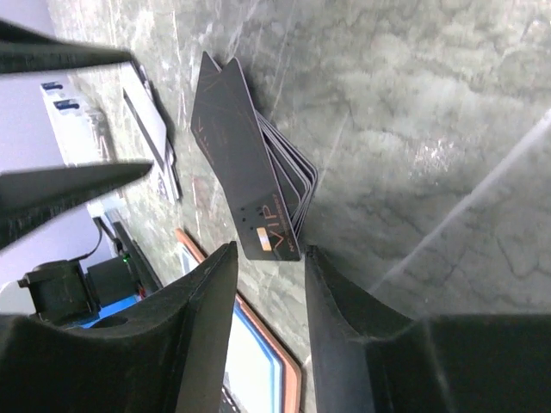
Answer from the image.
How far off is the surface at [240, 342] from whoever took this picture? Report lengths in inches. Estimated at 9.6in.
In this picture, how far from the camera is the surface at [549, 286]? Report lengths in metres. Its depth is about 0.078m.
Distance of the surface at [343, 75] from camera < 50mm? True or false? false
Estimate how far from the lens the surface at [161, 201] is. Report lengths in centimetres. It's roughly 33.9cm from the lens.
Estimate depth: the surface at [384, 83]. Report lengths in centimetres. Somewhere near 9.8cm.
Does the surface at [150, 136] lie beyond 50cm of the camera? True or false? false
